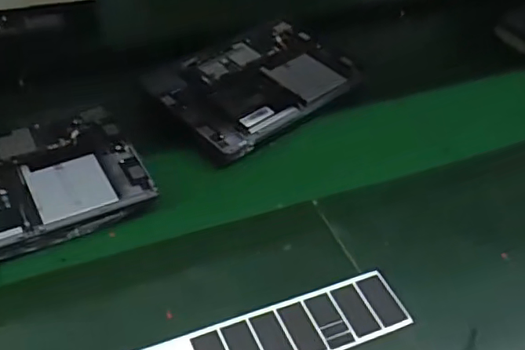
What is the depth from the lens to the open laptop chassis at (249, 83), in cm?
69.1
